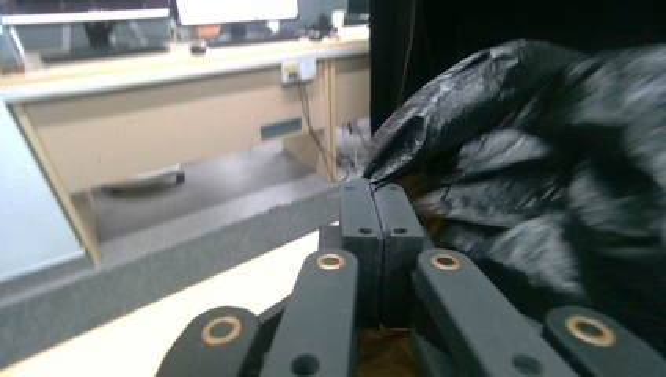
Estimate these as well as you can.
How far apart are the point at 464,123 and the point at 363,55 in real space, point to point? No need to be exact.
I get 1.7 metres.
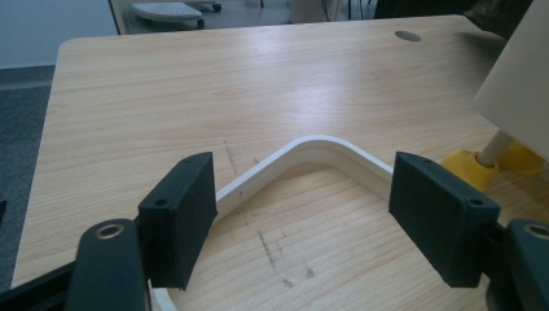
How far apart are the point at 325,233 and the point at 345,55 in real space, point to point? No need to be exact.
I get 0.3 metres.
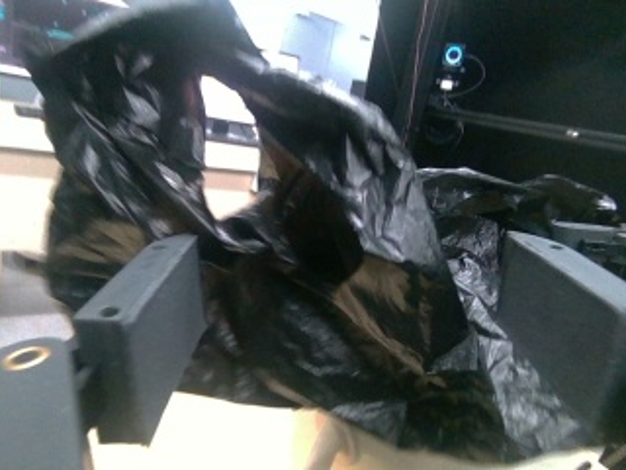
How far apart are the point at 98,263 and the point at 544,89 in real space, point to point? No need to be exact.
I get 1.5 metres.
